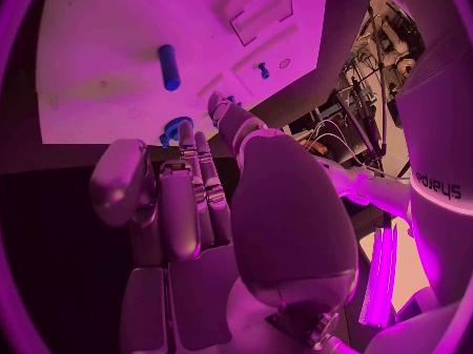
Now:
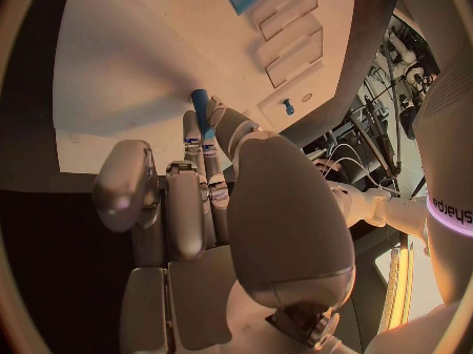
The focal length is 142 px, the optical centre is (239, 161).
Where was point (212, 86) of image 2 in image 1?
[182, 45]
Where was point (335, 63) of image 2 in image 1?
[313, 29]
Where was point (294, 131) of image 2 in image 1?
[277, 105]
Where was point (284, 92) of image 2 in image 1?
[258, 55]
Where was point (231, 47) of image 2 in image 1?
[197, 5]
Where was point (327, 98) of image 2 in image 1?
[308, 69]
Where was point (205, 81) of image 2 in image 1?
[174, 39]
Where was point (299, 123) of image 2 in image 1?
[280, 95]
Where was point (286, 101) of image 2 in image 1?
[261, 65]
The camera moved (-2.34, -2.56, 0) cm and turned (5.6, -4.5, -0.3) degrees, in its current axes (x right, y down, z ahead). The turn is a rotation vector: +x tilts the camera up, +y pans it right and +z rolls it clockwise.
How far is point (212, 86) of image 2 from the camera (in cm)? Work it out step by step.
Match in image 1: (182, 45)
Lens distortion: too large to triangulate
Estimated depth ~ 14.5 cm
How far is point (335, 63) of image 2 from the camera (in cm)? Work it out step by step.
Match in image 1: (313, 29)
Lens distortion: too large to triangulate
Estimated depth ~ 18.2 cm
